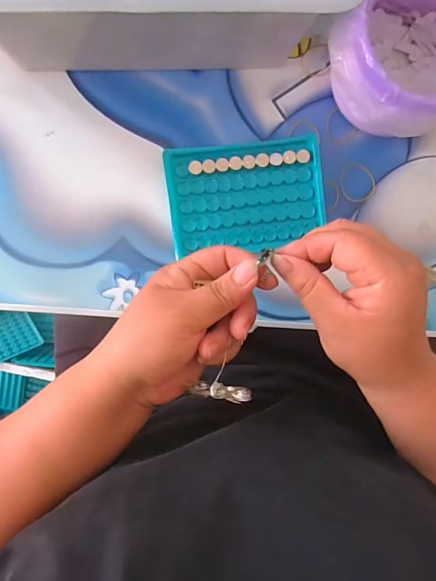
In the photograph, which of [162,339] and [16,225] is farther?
[16,225]

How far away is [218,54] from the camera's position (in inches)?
12.32

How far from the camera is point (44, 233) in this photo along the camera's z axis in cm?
31.7

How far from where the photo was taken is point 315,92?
0.325m

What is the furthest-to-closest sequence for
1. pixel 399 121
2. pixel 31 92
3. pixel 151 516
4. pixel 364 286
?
pixel 31 92 > pixel 399 121 > pixel 364 286 > pixel 151 516

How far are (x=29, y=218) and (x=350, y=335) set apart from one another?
270mm

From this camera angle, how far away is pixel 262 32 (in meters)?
0.308

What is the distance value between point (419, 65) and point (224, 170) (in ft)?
0.560

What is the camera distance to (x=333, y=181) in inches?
12.99

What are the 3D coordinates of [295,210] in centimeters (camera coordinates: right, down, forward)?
(6.7, -6.9, 32.4)

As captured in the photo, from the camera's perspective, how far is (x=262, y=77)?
0.325 metres

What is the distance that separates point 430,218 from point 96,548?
0.352 metres

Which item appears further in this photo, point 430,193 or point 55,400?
point 430,193

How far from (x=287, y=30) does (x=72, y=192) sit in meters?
0.223

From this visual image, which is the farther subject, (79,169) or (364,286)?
(79,169)

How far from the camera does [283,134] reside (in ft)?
1.072

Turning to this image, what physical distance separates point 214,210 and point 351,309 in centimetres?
15.4

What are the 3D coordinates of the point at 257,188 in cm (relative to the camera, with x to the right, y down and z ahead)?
(3.4, -8.8, 32.4)

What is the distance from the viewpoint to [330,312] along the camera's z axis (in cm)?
22.2

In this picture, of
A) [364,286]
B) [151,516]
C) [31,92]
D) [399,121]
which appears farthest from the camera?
[31,92]

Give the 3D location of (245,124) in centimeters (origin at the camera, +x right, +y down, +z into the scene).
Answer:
(2.4, -14.4, 32.6)

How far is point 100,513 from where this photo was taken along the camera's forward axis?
0.629 feet

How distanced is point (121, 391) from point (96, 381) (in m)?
0.017
